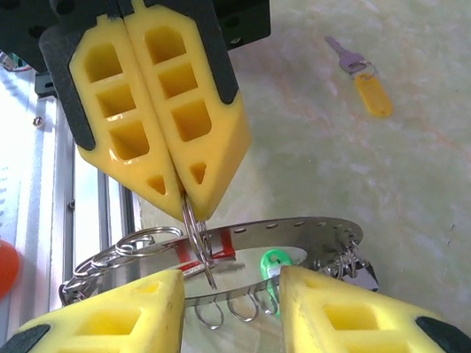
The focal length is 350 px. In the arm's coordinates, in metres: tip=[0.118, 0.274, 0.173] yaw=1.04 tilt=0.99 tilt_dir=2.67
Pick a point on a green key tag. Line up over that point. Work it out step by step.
Green key tag: at (274, 259)
Where the gripper would land: (252, 331)
Error right in the image ≈ 0.018 m
Error up in the image ≈ 0.044 m
Image right, in the arm's axes = (cos(yaw), sin(yaw)) = (cos(1.04), sin(1.04)) = (0.506, 0.862)
Image up, in the arm's axes = (-sin(yaw), cos(yaw)) = (-0.862, 0.506)
Move = error right · image right + error up · image up = 0.018 · (0.506, 0.862) + 0.044 · (-0.862, 0.506) = (-0.029, 0.038) m
Goal = tip + move = (0.118, 0.274) + (-0.029, 0.038) = (0.089, 0.312) m
Distance to move = √((-0.029)² + 0.038²) = 0.048 m
Lined up to begin with (within 0.02 m)? 0.048 ≥ 0.02, so no
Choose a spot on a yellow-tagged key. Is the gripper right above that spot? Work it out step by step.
Yellow-tagged key: at (371, 90)
Where the gripper would land: (252, 331)
Error right in the image ≈ 0.118 m
Error up in the image ≈ 0.191 m
Image right, in the arm's axes = (cos(yaw), sin(yaw)) = (cos(1.04), sin(1.04)) = (0.506, 0.862)
Image up, in the arm's axes = (-sin(yaw), cos(yaw)) = (-0.862, 0.506)
Move = error right · image right + error up · image up = 0.118 · (0.506, 0.862) + 0.191 · (-0.862, 0.506) = (-0.105, 0.198) m
Goal = tip + move = (0.118, 0.274) + (-0.105, 0.198) = (0.013, 0.472) m
Distance to move = √((-0.105)² + 0.198²) = 0.224 m
Lined up (within 0.02 m)? 0.224 ≥ 0.02, so no
